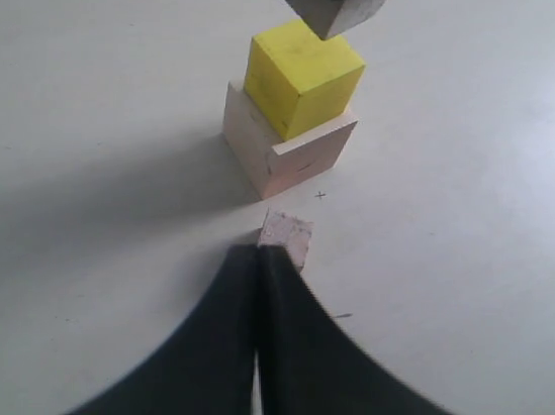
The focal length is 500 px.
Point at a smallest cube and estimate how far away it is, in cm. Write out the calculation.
Position in the image: (286, 236)
Edges: (261, 230), (308, 248)
Size in pixels = √((308 - 261)² + (248 - 230)²) = 50 px
Physical size ≈ 3.9 cm
Distance from the camera = focal length × physical size / size in pixels = 500 × 3.9 / 50 = 39.0 cm
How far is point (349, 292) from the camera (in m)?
0.411
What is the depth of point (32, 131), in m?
0.450
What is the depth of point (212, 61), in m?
0.520
